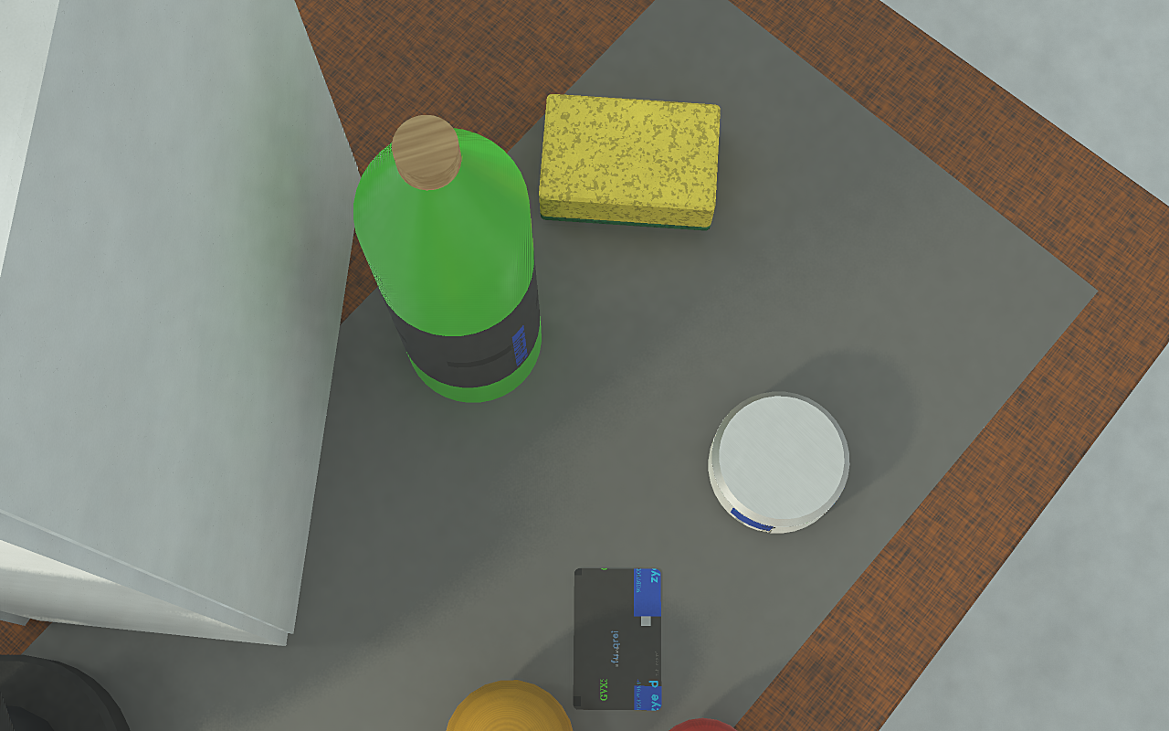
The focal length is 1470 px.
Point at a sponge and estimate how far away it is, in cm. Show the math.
Pixel: (629, 162)
Edge pixels: (542, 156), (716, 168)
Apparent size = sqrt((716 - 542)^2 + (168 - 156)^2) = 174 px
Physical size ≈ 11.2 cm
Depth = focal length * physical size / apparent size = 1470 * 11.2 / 174 = 94.6 cm
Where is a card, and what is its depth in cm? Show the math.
Pixel: (617, 639)
Edge pixels: (617, 568), (617, 709)
Apparent size = 709 - 568 = 141 px
Physical size ≈ 8.5 cm
Depth = focal length * physical size / apparent size = 1470 * 8.5 / 141 = 88.6 cm
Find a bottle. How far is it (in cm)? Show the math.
Pixel: (453, 257)
Edge pixels: (380, 289), (530, 225)
Apparent size = sqrt((530 - 380)^2 + (289 - 225)^2) = 163 px
Physical size ≈ 8.6 cm
Depth = focal length * physical size / apparent size = 1470 * 8.6 / 163 = 77.6 cm
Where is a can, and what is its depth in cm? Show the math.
Pixel: (778, 461)
Edge pixels: (728, 511), (828, 411)
Apparent size = sqrt((828 - 728)^2 + (511 - 411)^2) = 141 px
Physical size ≈ 8.8 cm
Depth = focal length * physical size / apparent size = 1470 * 8.8 / 141 = 91.7 cm
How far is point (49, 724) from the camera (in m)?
0.862
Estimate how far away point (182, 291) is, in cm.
61.3
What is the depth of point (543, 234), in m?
0.977
